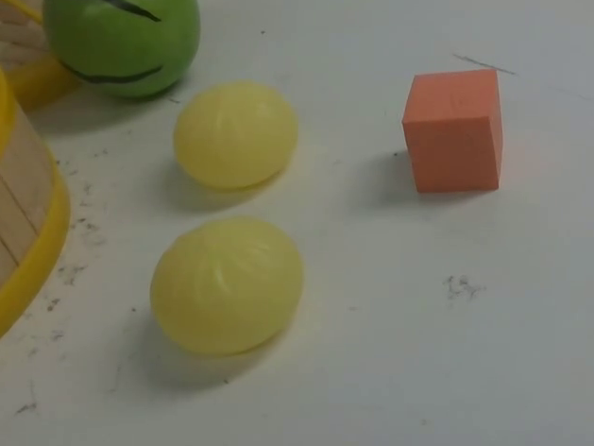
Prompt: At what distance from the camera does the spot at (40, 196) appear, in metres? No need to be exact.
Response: 0.38 metres.

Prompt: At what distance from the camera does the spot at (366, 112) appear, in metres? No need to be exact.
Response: 0.41 metres.

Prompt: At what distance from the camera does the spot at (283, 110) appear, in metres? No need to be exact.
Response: 0.38 metres.

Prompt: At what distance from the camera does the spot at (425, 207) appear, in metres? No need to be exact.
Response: 0.35 metres.

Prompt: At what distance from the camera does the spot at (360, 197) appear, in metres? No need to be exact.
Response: 0.36 metres.

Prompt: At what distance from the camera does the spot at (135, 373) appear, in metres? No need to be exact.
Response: 0.32 metres.

